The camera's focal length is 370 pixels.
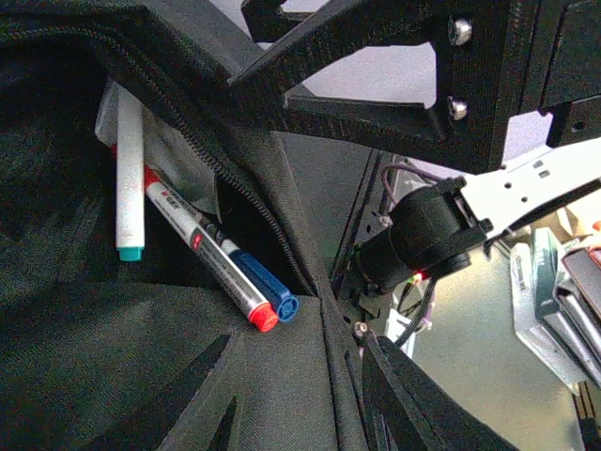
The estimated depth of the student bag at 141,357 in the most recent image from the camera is 12.7 centimetres.
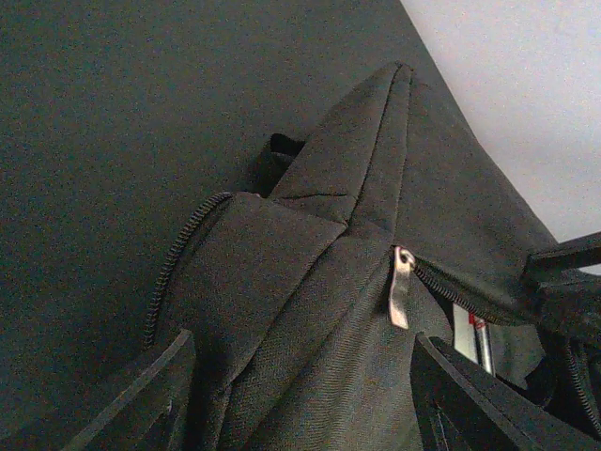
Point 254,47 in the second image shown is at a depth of 37.8 centimetres.
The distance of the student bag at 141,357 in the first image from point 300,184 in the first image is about 35.8 centimetres.
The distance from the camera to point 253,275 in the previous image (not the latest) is 15.5 centimetres.
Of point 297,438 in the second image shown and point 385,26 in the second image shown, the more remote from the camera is point 385,26 in the second image shown.
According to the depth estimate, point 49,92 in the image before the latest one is 17.6 centimetres from the camera.
